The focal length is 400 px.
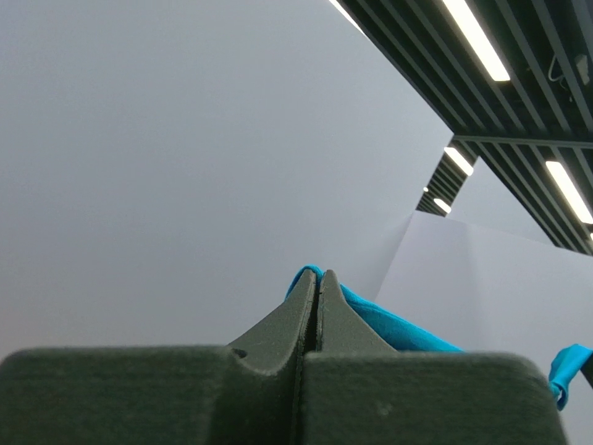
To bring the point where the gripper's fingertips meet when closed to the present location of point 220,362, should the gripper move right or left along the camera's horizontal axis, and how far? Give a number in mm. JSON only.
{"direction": "left", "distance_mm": 16}

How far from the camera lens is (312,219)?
102.3 cm

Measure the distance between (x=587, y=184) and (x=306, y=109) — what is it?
295.2 cm

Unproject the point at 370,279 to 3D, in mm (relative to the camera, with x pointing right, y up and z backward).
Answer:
(225, -170, -1189)

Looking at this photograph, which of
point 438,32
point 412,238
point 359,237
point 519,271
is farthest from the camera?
point 438,32

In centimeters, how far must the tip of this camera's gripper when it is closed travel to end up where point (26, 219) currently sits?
72.5

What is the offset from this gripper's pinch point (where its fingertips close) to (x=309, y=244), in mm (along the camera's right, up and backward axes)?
(25, -36, -885)

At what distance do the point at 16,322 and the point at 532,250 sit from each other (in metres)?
1.106

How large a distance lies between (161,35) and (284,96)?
27.1cm

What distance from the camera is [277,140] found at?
3.016 ft

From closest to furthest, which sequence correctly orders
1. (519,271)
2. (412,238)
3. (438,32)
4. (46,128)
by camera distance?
(46,128) < (519,271) < (412,238) < (438,32)

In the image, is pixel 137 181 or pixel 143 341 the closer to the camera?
pixel 137 181

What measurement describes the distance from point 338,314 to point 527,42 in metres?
2.441

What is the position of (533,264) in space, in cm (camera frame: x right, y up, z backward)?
(59.3, -10.4, -94.7)

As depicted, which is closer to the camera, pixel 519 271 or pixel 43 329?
pixel 43 329

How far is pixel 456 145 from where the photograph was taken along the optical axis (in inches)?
127.90

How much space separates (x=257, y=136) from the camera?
0.892m

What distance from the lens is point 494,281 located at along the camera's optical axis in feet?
3.278

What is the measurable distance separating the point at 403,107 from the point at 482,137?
2106mm

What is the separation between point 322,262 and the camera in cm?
107.3

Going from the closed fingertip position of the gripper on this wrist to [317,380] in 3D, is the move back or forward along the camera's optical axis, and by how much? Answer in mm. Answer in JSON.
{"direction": "back", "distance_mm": 115}

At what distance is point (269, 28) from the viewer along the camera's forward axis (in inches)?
33.49

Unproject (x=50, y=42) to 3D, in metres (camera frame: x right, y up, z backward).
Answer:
(-0.388, 0.285, -0.676)

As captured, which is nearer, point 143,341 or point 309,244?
point 143,341

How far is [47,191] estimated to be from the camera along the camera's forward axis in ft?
2.355

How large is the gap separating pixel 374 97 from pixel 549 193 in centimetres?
272.4

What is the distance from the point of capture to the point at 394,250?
1219 mm
